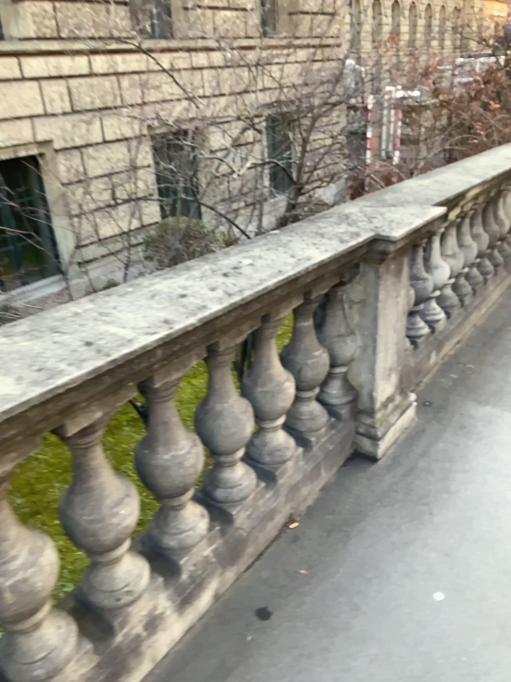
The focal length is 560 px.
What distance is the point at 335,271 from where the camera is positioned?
1933mm

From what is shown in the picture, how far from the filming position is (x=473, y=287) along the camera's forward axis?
12.1 ft

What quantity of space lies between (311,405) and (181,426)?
53 cm

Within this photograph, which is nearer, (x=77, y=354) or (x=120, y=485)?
(x=77, y=354)

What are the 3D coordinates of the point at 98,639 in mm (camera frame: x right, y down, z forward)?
(-415, 813, 1497)

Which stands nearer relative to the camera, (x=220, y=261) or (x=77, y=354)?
(x=77, y=354)

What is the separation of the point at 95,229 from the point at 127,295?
124cm

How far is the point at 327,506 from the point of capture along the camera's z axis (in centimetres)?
223

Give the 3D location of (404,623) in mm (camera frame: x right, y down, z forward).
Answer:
(466, 899, 1746)

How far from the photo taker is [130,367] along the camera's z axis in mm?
1256

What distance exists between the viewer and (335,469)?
2396mm

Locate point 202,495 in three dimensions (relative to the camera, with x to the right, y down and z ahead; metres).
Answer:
(-0.17, 0.53, 1.85)

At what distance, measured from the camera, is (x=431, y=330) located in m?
3.29

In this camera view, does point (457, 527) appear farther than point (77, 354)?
Yes

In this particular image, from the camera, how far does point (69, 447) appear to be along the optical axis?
1342 mm

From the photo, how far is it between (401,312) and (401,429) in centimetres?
58

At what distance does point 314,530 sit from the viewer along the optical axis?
2.11m

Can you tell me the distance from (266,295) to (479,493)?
1348 mm

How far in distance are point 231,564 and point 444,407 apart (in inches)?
59.6

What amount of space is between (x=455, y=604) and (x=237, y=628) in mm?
703

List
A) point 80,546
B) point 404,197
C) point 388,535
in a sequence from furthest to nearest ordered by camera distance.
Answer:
point 404,197 → point 388,535 → point 80,546

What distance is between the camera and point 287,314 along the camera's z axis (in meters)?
2.04

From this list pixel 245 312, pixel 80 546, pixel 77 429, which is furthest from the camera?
pixel 245 312
